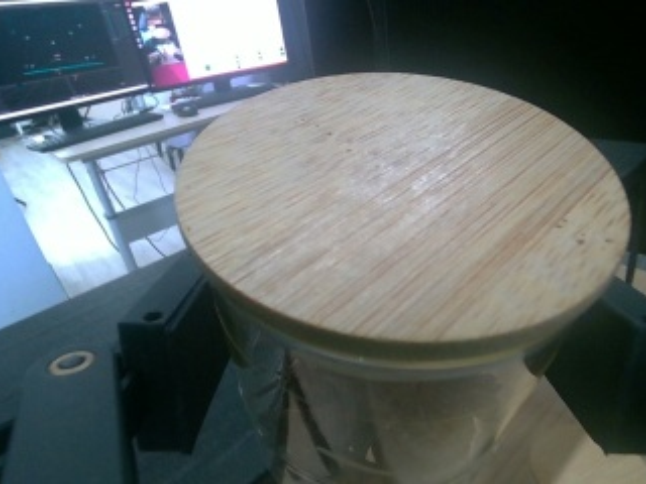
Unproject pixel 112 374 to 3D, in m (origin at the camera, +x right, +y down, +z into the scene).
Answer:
(-0.030, 0.019, 0.064)

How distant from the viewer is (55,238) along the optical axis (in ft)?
9.146

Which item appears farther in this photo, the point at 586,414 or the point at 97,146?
the point at 97,146

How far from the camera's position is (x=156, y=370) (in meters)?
0.071

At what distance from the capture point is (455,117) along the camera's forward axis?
0.285ft

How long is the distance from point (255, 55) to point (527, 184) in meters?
1.978

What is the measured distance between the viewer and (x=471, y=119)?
0.086 metres

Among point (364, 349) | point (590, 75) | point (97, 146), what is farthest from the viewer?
point (97, 146)

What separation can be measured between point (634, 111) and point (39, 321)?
833mm

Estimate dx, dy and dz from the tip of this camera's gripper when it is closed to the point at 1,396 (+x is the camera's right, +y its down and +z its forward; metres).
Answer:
(-0.166, 0.065, 0.098)

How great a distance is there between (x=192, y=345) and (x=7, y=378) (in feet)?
0.674

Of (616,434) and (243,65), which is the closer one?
(616,434)

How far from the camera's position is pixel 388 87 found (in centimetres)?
9.6

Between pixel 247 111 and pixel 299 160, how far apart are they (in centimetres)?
2.1

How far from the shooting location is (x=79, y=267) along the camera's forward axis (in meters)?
2.370

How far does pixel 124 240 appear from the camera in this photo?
1.834 metres

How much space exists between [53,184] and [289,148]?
4.512 m

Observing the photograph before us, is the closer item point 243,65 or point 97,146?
point 97,146

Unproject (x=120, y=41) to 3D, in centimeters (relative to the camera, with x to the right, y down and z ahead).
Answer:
(-75.4, -74.8, 165.4)

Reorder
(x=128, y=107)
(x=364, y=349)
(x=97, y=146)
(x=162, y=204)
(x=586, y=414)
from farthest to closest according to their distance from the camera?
1. (x=162, y=204)
2. (x=128, y=107)
3. (x=97, y=146)
4. (x=586, y=414)
5. (x=364, y=349)

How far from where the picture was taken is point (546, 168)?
0.074m

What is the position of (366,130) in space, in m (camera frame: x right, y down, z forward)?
(0.008, -0.021, 0.084)

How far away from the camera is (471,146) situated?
0.259ft

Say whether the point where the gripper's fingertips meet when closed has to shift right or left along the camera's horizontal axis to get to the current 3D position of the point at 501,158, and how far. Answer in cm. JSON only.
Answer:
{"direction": "right", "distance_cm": 1.7}

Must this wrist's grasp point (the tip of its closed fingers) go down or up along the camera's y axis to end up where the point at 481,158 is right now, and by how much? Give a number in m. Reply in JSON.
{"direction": "up", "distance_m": 0.022}

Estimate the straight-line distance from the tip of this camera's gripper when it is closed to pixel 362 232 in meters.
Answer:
0.051
